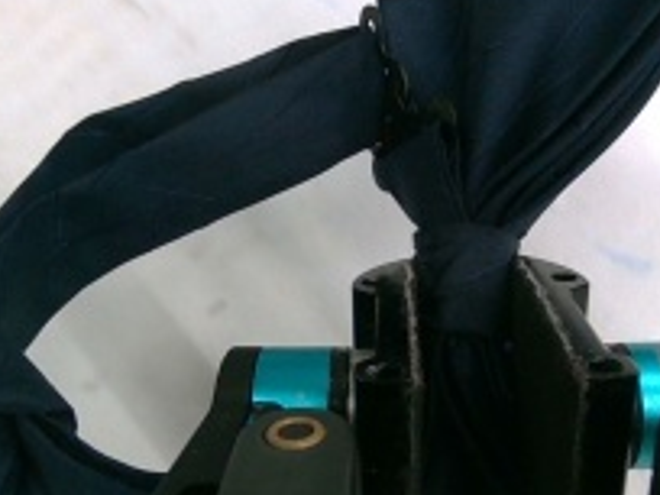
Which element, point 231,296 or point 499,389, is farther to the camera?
point 231,296

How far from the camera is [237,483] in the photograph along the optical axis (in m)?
0.061

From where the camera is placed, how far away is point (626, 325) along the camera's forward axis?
15.8 cm

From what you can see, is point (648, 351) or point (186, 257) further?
point (186, 257)

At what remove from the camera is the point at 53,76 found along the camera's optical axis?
0.196 metres

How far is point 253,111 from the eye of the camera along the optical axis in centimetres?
9.4

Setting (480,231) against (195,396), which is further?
(195,396)

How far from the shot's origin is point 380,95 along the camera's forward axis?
0.097 m

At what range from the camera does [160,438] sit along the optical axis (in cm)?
15.8

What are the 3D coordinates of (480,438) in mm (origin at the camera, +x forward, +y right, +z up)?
(90, 20, -25)

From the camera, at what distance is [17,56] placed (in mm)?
199

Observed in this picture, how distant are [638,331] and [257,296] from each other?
90mm

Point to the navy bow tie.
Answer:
(545, 53)

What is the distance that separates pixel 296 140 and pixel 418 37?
21 millimetres

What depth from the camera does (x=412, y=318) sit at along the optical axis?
0.085 m

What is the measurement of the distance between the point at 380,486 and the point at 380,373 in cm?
1.3

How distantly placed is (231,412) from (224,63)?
0.135 meters

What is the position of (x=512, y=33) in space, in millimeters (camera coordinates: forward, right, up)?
(92, 24, 28)
